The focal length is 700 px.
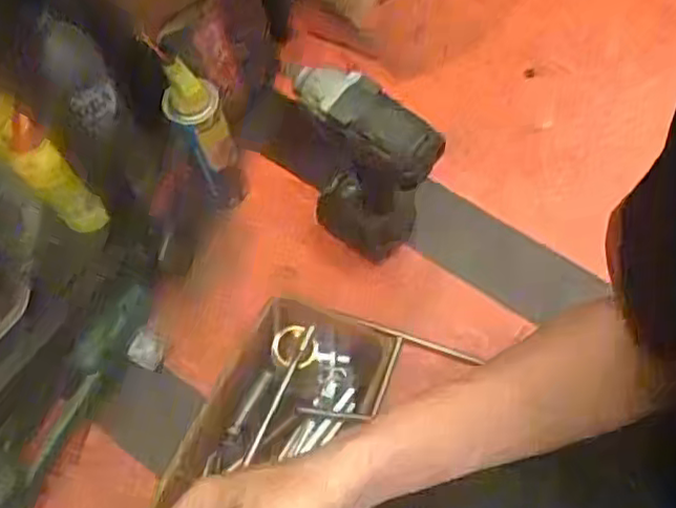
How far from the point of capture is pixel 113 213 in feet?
2.461

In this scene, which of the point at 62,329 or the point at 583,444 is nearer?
the point at 583,444

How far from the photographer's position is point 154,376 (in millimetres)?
843

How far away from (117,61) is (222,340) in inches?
14.35

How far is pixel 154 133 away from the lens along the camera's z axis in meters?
0.799

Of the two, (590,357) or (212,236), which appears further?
(212,236)

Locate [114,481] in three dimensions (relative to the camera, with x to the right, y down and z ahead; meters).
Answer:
(-0.260, 0.265, 0.810)

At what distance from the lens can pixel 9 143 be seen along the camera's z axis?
680mm

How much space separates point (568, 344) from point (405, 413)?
111mm

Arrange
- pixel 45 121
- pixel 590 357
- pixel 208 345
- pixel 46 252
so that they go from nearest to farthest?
pixel 590 357 → pixel 45 121 → pixel 46 252 → pixel 208 345

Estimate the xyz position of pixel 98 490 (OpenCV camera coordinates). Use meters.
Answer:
(-0.275, 0.272, 0.799)

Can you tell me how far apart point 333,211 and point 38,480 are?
1.483ft

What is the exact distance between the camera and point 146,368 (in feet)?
2.752

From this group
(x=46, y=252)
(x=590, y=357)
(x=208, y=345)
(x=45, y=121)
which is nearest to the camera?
(x=590, y=357)

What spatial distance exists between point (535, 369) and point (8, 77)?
21.21 inches

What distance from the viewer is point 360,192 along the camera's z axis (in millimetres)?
813

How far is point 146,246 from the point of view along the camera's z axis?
809 millimetres

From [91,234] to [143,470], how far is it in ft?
0.950

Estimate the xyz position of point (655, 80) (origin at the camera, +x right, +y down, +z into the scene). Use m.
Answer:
(0.386, -0.211, 0.846)

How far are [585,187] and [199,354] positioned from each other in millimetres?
539

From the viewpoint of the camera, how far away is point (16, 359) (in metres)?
0.766

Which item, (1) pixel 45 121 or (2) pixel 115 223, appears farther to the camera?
(2) pixel 115 223

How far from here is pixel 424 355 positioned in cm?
80.6
